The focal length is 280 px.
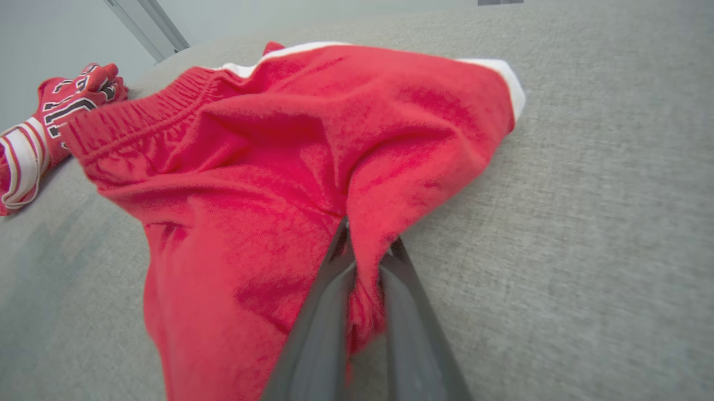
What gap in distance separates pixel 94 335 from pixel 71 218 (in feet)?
0.456

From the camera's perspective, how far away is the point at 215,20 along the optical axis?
808 mm

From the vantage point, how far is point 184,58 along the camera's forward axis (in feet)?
1.311

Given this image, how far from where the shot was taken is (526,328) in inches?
3.30

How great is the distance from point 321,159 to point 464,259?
0.074m

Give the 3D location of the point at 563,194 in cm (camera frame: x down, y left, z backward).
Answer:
(-0.2, -7.8, -10.4)

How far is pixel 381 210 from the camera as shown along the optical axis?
3.70 inches

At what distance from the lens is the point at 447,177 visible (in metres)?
0.098

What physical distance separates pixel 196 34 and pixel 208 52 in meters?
0.703

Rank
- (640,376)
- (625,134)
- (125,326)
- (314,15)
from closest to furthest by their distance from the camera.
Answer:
(640,376) < (625,134) < (125,326) < (314,15)

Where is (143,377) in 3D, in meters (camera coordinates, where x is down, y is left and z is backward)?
(0.079, 0.095, -0.118)

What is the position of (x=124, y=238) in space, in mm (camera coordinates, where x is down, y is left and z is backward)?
(25, 151, -175)

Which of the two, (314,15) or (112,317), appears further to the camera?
(314,15)

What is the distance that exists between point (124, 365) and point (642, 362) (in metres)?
0.197

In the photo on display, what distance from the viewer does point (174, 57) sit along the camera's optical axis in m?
0.430

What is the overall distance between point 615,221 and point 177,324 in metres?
0.163

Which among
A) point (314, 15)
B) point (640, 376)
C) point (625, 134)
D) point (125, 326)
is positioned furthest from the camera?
point (314, 15)

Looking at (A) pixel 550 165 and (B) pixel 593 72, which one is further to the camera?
(B) pixel 593 72

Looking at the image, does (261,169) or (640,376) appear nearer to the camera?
(640,376)

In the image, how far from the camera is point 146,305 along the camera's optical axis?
12.8 cm

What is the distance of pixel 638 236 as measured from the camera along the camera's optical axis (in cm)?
8.8

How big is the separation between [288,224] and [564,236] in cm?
10.6

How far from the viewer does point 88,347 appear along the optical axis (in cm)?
13.9
